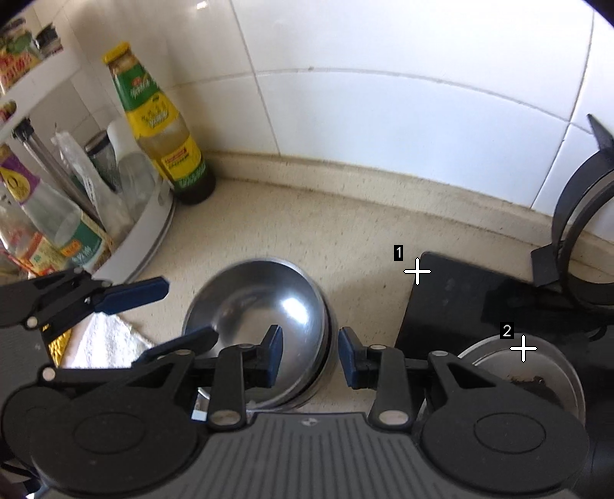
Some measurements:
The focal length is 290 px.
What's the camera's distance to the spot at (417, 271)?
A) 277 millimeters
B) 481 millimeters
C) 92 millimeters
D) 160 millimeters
A) 277 millimeters
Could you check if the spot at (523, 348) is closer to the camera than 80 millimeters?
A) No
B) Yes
A) No
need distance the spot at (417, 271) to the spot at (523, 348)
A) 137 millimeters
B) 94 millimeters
A) 137 millimeters
